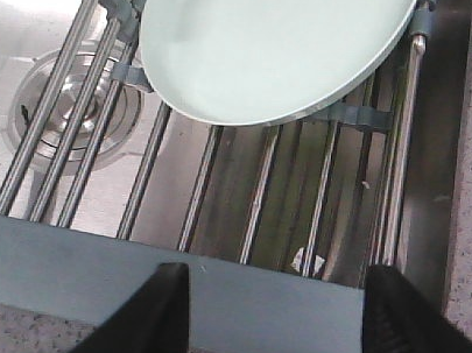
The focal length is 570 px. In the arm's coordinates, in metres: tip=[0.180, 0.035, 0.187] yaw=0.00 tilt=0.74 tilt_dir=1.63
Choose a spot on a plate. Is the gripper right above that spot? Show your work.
Plate: pixel (281, 6)
Where the gripper would land: (286, 336)
Offset right in the image ≈ -0.006 m
Offset up in the image ≈ 0.207 m
Image right, in the arm's axes = (cos(yaw), sin(yaw)) = (cos(0.00), sin(0.00)) = (1.000, 0.000)
Image up, in the arm's axes = (-sin(yaw), cos(yaw)) = (0.000, 1.000)
Move = offset right × image right + offset up × image up = -0.006 × (1.000, 0.000) + 0.207 × (0.000, 1.000) = (-0.006, 0.207) m
Target = tip + move = (0.180, 0.035) + (-0.006, 0.207) = (0.174, 0.242) m
Distance to move = √((-0.006)² + 0.207²) = 0.207 m
Lined up (within 0.02 m)? 0.207 ≥ 0.02, so no
